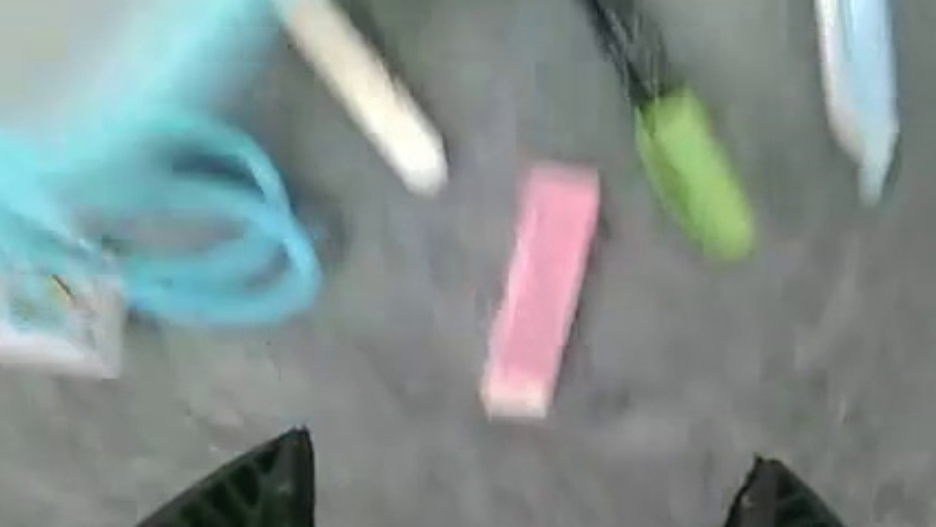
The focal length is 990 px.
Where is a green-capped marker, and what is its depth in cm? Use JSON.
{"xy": [629, 54], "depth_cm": 23.5}
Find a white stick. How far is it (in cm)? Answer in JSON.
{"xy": [352, 78], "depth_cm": 22.6}
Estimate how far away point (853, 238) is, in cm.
24.9
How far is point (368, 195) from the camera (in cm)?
24.1
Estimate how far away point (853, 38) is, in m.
0.233
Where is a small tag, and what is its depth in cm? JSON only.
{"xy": [43, 322], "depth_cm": 24.3}
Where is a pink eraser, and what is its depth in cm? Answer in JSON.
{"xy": [541, 288], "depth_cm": 23.8}
